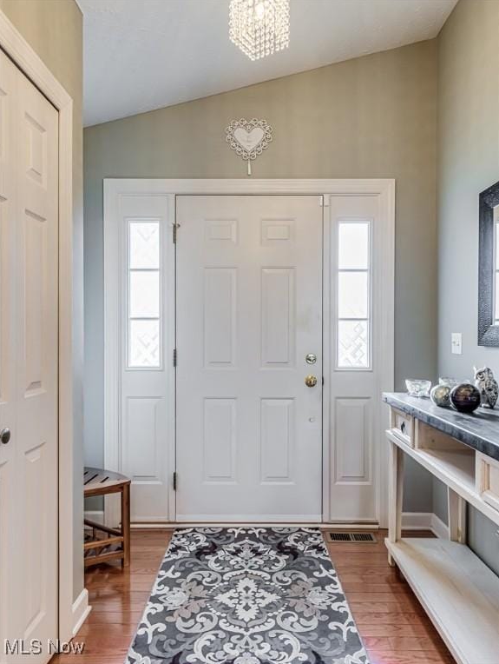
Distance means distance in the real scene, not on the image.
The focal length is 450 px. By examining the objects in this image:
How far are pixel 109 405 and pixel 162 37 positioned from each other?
6.83ft

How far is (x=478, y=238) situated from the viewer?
224 cm

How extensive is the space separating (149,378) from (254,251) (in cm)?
105

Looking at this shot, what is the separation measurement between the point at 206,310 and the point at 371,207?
1.23 meters

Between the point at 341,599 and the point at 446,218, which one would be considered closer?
the point at 341,599

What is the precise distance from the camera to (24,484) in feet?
4.99

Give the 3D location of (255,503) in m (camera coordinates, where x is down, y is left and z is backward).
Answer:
(1.10, -0.04, -2.88)

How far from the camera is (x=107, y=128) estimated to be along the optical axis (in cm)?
284

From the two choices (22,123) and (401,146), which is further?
(401,146)

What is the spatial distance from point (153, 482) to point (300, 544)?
99cm

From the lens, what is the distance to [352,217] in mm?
2844

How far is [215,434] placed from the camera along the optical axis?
2.88 m

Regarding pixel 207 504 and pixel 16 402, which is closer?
pixel 16 402

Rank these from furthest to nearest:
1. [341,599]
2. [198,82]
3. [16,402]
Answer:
[198,82], [341,599], [16,402]

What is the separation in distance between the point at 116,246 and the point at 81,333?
1062mm

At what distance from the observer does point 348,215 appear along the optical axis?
2.84 m

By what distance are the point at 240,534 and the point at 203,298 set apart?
1.47m

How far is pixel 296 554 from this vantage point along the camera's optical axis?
2.48 meters

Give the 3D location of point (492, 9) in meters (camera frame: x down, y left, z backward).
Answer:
(-1.50, -1.13, -2.09)

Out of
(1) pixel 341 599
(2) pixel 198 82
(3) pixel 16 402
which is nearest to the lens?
(3) pixel 16 402

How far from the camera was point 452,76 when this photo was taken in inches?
101

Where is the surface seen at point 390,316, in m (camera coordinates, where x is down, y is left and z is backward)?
(-0.10, -0.89, -2.82)

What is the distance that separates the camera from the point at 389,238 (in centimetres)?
282
